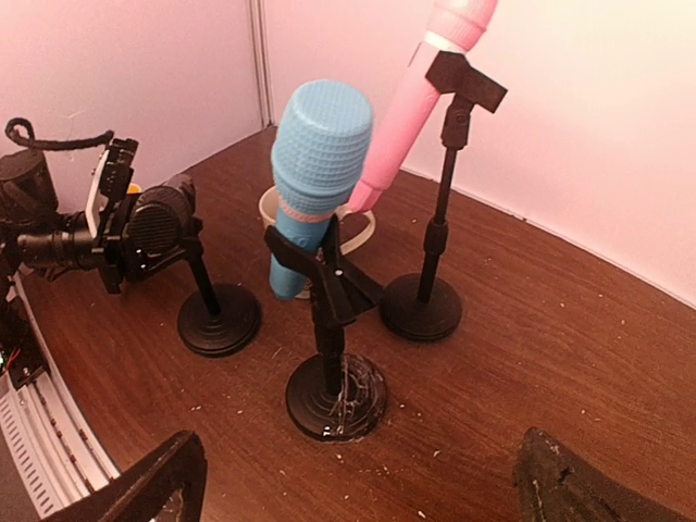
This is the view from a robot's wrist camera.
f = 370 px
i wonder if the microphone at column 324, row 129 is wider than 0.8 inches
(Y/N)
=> Y
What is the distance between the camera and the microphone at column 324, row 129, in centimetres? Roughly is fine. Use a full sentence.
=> The microphone at column 324, row 129 has a depth from the camera of 14 centimetres.
